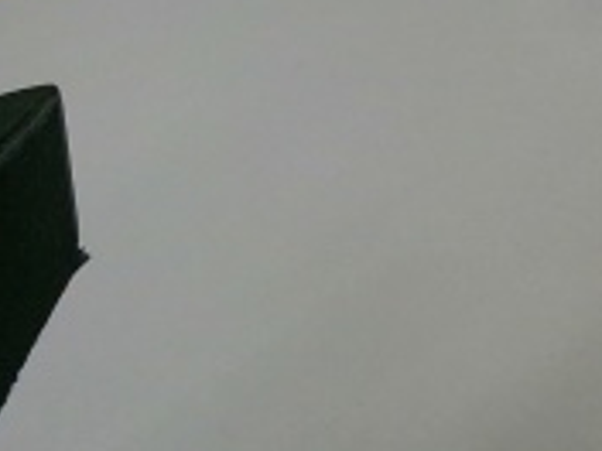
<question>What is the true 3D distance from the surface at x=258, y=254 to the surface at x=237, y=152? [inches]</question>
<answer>Roughly 2.3 inches in a straight line.</answer>
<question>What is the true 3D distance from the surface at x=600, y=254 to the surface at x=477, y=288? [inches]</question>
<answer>Roughly 1.5 inches in a straight line.</answer>
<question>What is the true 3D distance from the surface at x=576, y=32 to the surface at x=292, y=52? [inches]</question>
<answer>Roughly 4.9 inches in a straight line.</answer>
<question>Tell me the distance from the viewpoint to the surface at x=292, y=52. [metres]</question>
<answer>Its depth is about 0.337 metres.</answer>
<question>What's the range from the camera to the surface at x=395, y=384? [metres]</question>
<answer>Roughly 0.205 metres from the viewpoint.</answer>
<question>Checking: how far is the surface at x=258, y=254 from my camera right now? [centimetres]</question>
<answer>24.9 centimetres, roughly.</answer>
